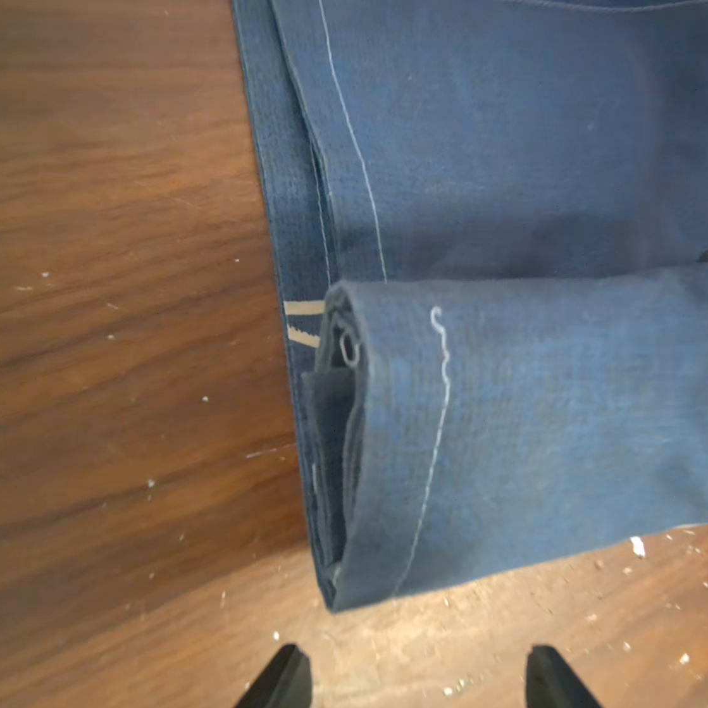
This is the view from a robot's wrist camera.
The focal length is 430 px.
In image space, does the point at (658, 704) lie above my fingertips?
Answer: no
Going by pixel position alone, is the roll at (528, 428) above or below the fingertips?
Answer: above
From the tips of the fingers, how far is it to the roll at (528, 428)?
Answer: approx 5.3 cm
